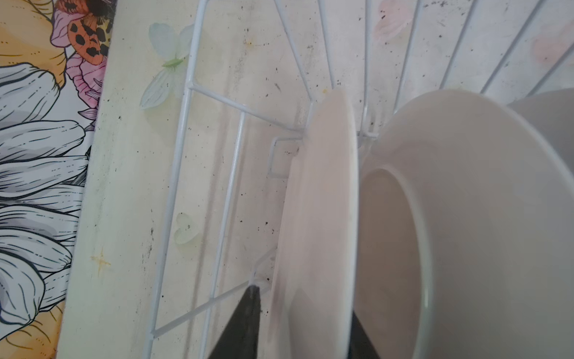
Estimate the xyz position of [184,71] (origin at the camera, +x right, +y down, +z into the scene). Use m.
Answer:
(-0.123, -0.122, 0.291)

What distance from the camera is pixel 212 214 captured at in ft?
0.904

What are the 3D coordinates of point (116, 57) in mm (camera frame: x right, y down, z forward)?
(-229, -154, 327)

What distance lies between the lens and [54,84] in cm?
31.1

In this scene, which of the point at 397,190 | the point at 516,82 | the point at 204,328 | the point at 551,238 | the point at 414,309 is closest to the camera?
the point at 551,238

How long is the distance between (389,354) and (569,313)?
2.50 inches

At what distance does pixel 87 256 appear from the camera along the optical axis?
1.103 ft

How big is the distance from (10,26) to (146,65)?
131 millimetres

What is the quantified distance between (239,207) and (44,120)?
10.69 inches

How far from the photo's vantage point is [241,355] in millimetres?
71

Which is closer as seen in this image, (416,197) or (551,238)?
(551,238)

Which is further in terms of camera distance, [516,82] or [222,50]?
[222,50]

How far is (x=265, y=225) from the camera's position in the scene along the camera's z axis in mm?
255

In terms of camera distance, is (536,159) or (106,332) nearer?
(536,159)

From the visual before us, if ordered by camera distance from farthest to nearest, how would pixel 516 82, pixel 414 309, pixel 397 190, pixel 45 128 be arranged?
pixel 45 128, pixel 516 82, pixel 397 190, pixel 414 309

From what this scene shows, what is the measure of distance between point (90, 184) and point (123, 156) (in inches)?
2.62

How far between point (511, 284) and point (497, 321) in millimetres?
11

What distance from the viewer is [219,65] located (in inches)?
10.83

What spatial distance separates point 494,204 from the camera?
74 mm

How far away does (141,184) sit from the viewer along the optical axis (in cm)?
30.9

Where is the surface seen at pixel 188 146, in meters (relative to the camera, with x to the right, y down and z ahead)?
(-0.114, -0.037, 0.287)

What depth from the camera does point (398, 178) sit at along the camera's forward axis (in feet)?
0.377
